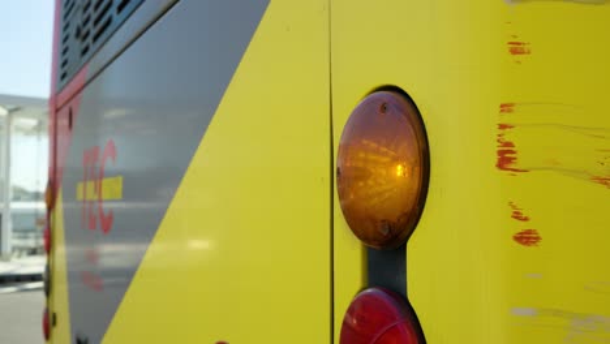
How much does the round signal lens at (x=382, y=170) measure along its longest side?
[A] 53.5cm
[B] 34.2cm
[C] 21.9cm
[D] 14.0cm
D
